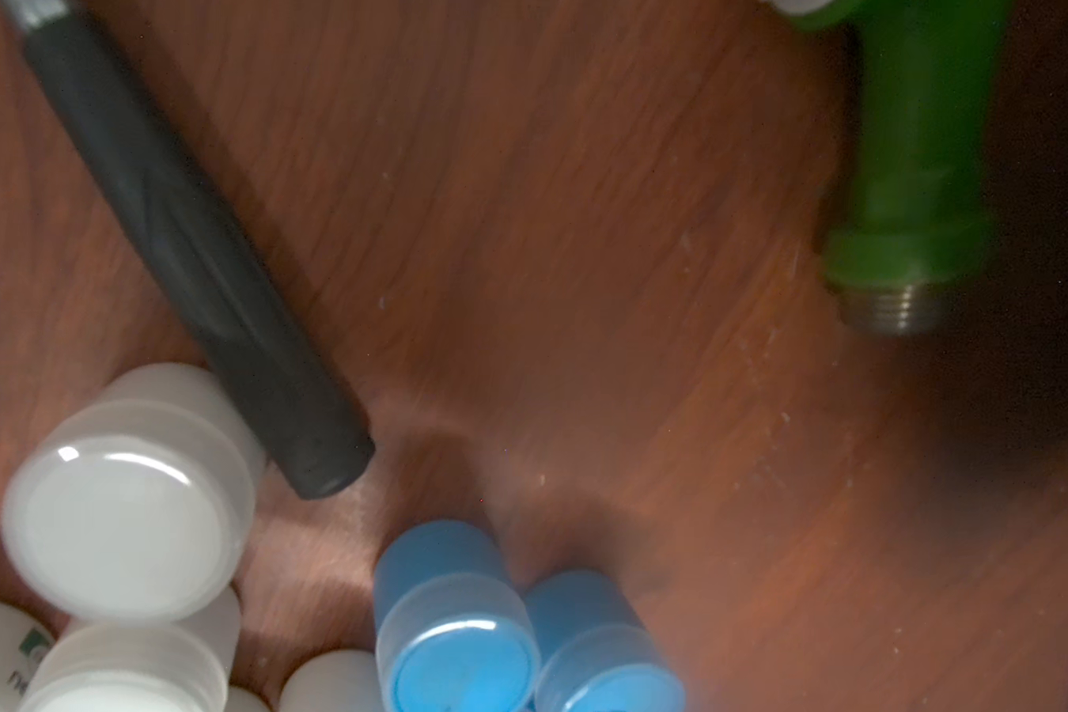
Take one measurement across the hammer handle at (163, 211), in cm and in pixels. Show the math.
Actual size ≈ 1.6 cm
Opposite edges: (127, 235), (211, 180)
Size in the image = √((211 − 127)² + (235 − 180)²) = 100 px
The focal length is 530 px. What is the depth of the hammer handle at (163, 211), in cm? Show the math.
Depth = focal length × actual size / size in the image = 530 × 1.6 / 100 = 8.5 cm
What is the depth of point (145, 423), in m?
0.084
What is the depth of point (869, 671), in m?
0.192
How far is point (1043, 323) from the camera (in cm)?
14.5
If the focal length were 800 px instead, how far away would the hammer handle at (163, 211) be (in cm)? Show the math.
Depth = focal length × actual size / size in the image = 800 × 1.6 / 100 = 12.8 cm
